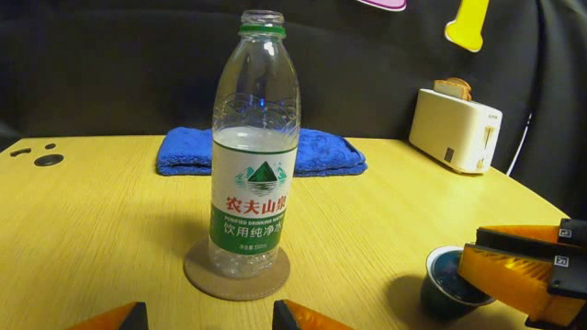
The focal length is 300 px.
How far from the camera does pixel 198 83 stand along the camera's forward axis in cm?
45.5

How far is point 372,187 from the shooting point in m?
0.439

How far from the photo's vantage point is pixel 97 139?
1.494 ft

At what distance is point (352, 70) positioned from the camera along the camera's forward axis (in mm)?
541

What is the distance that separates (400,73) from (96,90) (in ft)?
1.948

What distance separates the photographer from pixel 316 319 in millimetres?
125

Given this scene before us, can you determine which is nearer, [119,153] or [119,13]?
[119,13]

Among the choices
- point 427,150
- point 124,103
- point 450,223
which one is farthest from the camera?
point 427,150

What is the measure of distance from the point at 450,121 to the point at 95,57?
675mm

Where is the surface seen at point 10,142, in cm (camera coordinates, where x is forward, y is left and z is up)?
(37.8, 54.6, 5.8)

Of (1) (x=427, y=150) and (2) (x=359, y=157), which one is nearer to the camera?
(2) (x=359, y=157)

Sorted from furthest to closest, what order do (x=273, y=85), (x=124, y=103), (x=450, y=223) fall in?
1. (x=124, y=103)
2. (x=450, y=223)
3. (x=273, y=85)

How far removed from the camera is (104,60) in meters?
0.369

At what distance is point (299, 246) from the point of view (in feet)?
0.937

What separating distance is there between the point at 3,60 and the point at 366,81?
0.685 meters

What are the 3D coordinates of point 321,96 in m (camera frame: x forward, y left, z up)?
(0.557, -0.058, 0.147)

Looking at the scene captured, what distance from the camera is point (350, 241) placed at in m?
0.307

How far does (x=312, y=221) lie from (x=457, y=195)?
0.303 metres

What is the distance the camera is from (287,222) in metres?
0.323

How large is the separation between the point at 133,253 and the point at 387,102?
0.583 meters

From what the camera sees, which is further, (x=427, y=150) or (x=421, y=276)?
(x=427, y=150)

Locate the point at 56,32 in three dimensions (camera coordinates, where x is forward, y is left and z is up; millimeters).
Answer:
(303, 347, 248)

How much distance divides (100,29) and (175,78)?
15.8 centimetres
